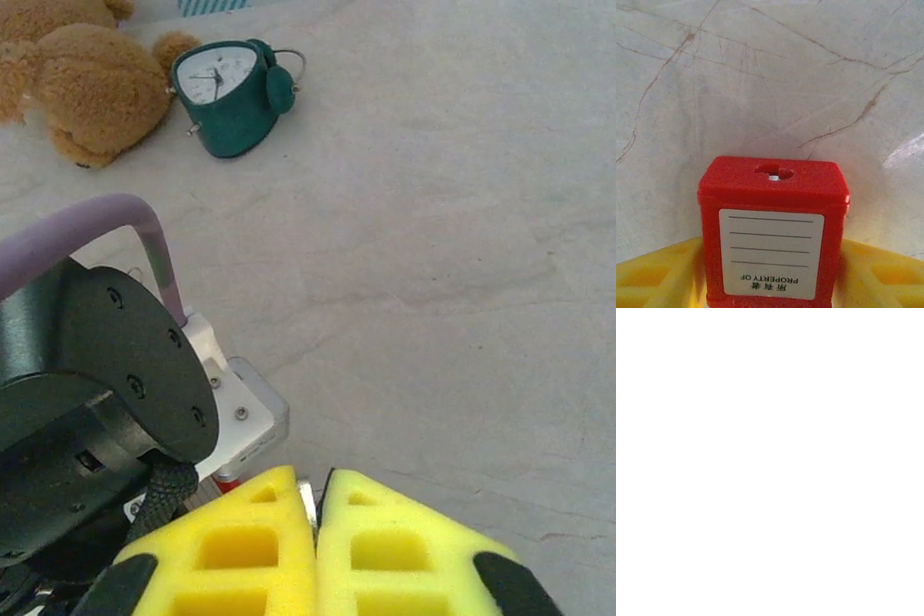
**Could you estimate how far pixel (586, 469) is from the camera? A rough figure will do. Reply in plain English.**
The camera is separated from pixel (586, 469) by 25cm.

**is pixel (529, 557) more distant from the lens than pixel (421, 406)
True or false?**
false

**i need the depth for pixel (525, 44)
A rough figure will do. Reply in plain English.**
The depth at pixel (525, 44) is 39cm.

**Where along the depth axis is pixel (284, 543), counting from the camera? A rough figure will do. Reply in plain English.**
The depth at pixel (284, 543) is 7cm.

